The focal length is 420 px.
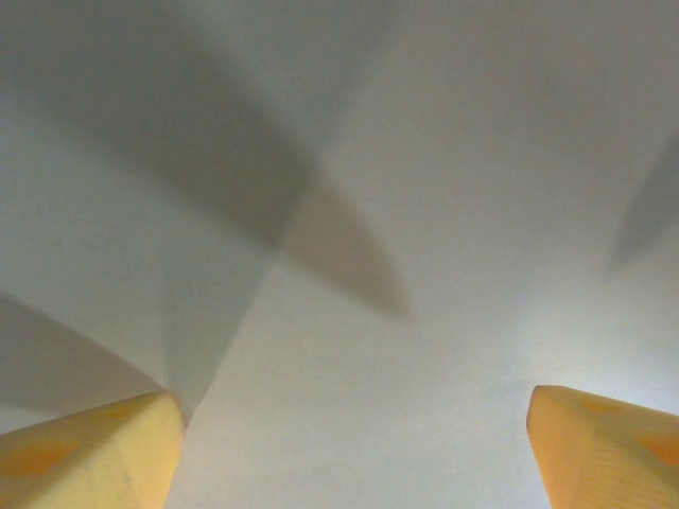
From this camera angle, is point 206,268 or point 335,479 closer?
point 206,268

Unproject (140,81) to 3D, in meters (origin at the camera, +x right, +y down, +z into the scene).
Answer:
(-0.036, -0.030, 0.072)

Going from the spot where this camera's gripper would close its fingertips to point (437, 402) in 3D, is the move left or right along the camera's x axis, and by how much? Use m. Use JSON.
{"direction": "right", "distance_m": 0.021}

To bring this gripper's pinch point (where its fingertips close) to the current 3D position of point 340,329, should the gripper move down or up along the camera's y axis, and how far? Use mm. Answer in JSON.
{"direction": "up", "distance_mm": 19}

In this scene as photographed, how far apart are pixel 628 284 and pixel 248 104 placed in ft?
0.302

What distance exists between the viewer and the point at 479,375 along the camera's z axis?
0.099 metres

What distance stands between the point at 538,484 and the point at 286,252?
0.094 m

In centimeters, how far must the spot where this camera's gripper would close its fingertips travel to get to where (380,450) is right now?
1.8

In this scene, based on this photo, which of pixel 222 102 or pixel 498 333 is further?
pixel 498 333

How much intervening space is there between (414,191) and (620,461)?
57 millimetres

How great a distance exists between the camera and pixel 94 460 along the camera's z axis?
6.5 centimetres

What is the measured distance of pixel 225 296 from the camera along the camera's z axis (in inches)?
3.38

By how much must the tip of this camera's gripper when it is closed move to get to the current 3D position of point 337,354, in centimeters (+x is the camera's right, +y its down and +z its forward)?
(-0.3, -1.3, 0.0)

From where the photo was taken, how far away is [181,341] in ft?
0.289

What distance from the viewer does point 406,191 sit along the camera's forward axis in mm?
83

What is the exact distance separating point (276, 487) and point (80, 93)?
0.096 m

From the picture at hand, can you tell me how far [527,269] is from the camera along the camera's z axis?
3.59 inches

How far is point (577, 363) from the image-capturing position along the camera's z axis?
101 mm

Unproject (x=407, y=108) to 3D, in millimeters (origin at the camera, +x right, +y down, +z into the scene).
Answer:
(12, -28, 78)

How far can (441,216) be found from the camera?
85 mm

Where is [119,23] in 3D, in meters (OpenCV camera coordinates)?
(-0.038, -0.039, 0.069)

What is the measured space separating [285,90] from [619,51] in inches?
2.52

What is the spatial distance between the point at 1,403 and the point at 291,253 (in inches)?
2.76

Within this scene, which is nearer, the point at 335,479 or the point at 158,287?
the point at 158,287

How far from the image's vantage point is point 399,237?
8.6 cm
